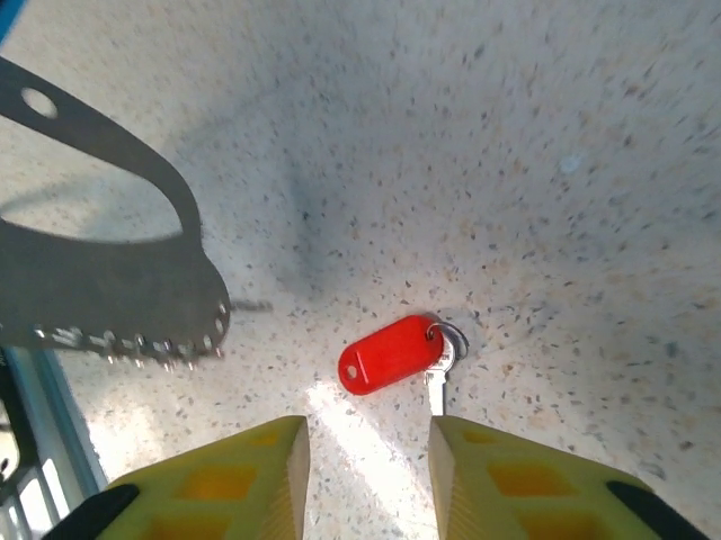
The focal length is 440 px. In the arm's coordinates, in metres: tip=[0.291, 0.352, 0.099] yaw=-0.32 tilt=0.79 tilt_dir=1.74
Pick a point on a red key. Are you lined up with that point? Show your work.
Red key: pixel (401, 349)
Spot straight below the gripper: (463, 407)
Offset right in the image ≈ -0.022 m
Offset up in the image ≈ 0.022 m
Image right, in the arm's axes = (cos(yaw), sin(yaw)) = (cos(-0.32), sin(-0.32)) = (0.949, -0.315)
Image up, in the arm's axes = (-sin(yaw), cos(yaw)) = (0.315, 0.949)
Move = offset right × image right + offset up × image up = -0.022 × (0.949, -0.315) + 0.022 × (0.315, 0.949) = (-0.014, 0.028) m
Goal = tip + move = (0.291, 0.352) + (-0.014, 0.028) = (0.277, 0.380) m
Distance to move = √((-0.014)² + 0.028²) = 0.031 m
Lined up (within 0.02 m)? 0.031 ≥ 0.02, so no
